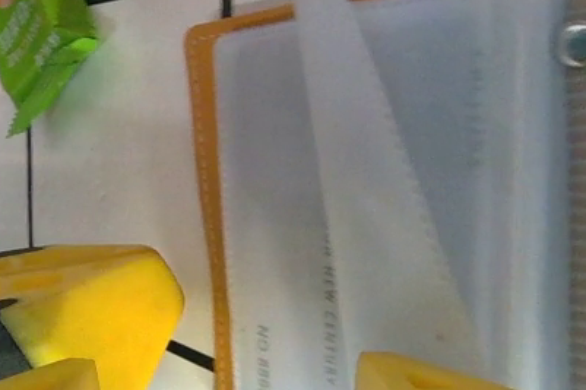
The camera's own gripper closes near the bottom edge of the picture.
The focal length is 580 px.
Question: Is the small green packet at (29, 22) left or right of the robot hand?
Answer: Left

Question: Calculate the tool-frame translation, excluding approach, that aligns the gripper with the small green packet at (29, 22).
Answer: Left: 58 millimeters and up: 36 millimeters

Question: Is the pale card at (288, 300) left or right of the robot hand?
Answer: Right

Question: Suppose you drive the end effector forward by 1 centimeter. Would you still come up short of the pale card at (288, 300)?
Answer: Yes

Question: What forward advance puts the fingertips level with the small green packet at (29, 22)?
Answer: 109 millimeters

